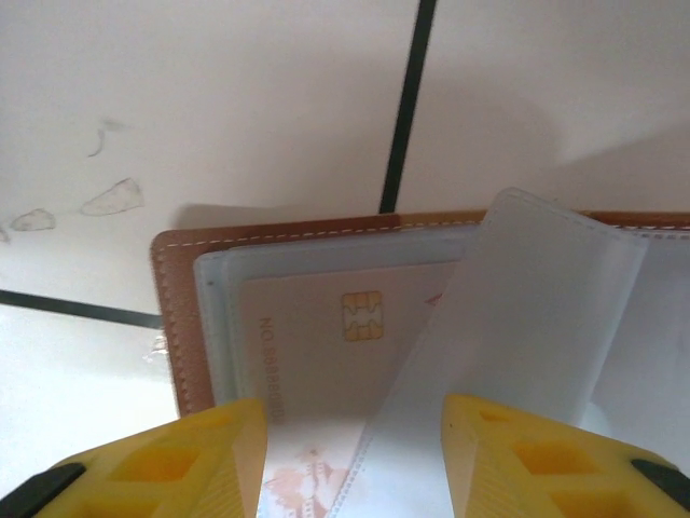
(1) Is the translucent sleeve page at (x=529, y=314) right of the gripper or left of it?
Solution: Right.
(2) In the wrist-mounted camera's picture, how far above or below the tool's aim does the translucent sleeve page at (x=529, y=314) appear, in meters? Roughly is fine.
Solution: 0.02m up.
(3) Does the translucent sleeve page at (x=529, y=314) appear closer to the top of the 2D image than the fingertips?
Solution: Yes.
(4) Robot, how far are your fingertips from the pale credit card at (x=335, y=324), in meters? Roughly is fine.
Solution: 0.02m.
